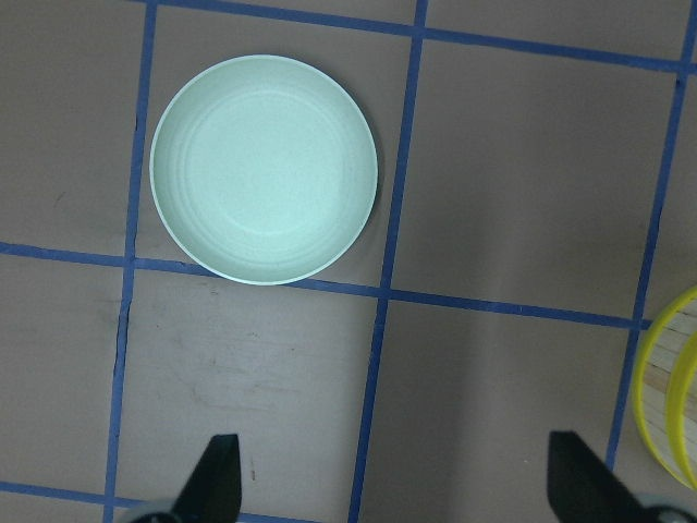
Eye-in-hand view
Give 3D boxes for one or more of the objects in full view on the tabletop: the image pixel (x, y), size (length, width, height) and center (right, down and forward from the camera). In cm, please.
1. pale green plate: [264, 170], [19.4, 19.3, 2.3], [-7.5, -8.0, 45.8] cm

